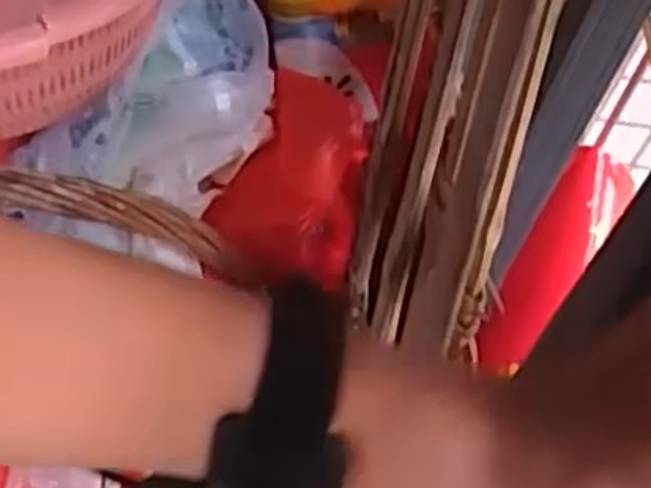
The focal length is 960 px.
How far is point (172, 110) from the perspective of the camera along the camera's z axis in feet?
1.730

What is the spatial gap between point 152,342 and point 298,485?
5.5 cm

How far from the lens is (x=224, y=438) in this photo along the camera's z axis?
0.873ft

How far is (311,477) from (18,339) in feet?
0.283

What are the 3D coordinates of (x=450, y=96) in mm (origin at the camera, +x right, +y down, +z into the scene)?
(54, -65, 422)

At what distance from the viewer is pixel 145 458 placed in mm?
275

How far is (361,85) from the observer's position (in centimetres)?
65.5

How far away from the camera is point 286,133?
23.44 inches

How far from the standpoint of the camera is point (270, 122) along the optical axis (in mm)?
603

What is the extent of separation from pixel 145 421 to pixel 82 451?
20 millimetres

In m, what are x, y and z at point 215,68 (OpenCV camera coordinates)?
(-0.065, -0.103, 0.553)

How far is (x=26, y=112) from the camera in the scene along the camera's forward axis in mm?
472

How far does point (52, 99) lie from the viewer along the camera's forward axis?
478mm

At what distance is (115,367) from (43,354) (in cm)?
2.0

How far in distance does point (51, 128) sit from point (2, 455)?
0.270 metres

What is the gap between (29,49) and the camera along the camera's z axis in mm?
411

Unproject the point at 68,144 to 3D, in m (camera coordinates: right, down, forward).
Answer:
(-0.139, -0.054, 0.510)
